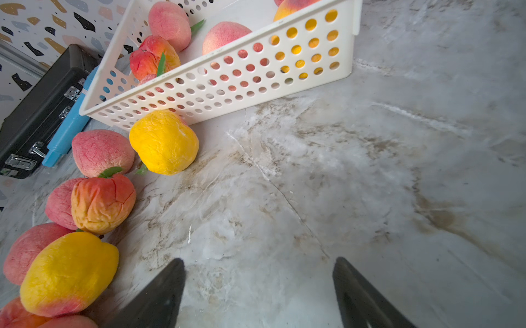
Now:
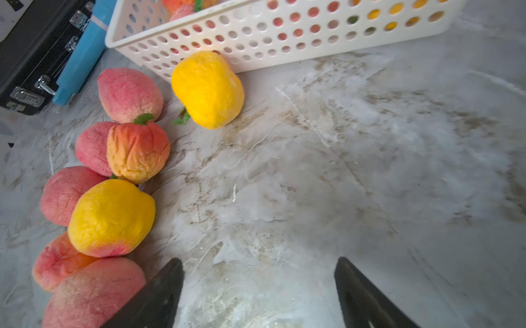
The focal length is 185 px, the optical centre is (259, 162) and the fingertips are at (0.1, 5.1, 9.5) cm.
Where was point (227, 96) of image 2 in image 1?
[175, 145]
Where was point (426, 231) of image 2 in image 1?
[353, 252]
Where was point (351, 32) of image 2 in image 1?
[274, 83]
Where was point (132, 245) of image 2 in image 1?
[86, 300]
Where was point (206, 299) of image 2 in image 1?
out of view
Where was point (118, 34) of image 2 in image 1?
[91, 103]
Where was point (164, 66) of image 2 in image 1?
[131, 124]
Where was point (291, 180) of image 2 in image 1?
[238, 215]
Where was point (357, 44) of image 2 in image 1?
[283, 91]
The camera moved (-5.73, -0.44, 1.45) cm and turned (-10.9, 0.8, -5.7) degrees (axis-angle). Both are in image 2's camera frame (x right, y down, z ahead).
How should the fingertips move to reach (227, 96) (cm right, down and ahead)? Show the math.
Match in image 1: (175, 145)
Lens distortion: small
With the camera's turn undone = (175, 145) rotated by (10.9, -0.8, 5.7) degrees = (172, 99)
Disparity in x = 172 - 227 = -55 px
Pixels from centre = 172 - 259 = -87 px
Depth = (focal length · move right - pixels from centre · move ahead) / disparity = (185 · (-5.73) - (-87) · 1.45) / (-55) = (-1060.05 - (-126.15)) / (-55) = -933.9 / (-55) = 17.0 cm
Right of the camera ≈ -3.0 cm
Down from the camera ≈ -5.7 cm
Offset = (right, down, depth) - fingertips = (-3.0, -5.7, 17.0) - (0.1, 5.1, 9.5) = (-3.1, -10.8, 7.5) cm
Between the fingers? no
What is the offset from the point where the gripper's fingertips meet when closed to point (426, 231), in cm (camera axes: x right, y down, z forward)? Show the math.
Match in image 1: (353, 252)
Lens distortion: small
With the camera's turn undone = (353, 252) rotated by (10.9, -0.8, 5.7) degrees = (336, 219)
Disparity in x = 336 - 426 = -90 px
Pixels from centre = 336 - 259 = 77 px
Depth = (focal length · move right - pixels from centre · move ahead) / disparity = (185 · (-5.73) - 77 · 1.45) / (-90) = (-1060.05 - 111.65) / (-90) = -1171.7 / (-90) = 13.0 cm
Right of the camera ≈ 11.8 cm
Down from the camera ≈ 4.5 cm
Offset = (right, down, depth) - fingertips = (11.8, 4.5, 13.0) - (0.1, 5.1, 9.5) = (11.7, -0.6, 3.5) cm
Between the fingers? no
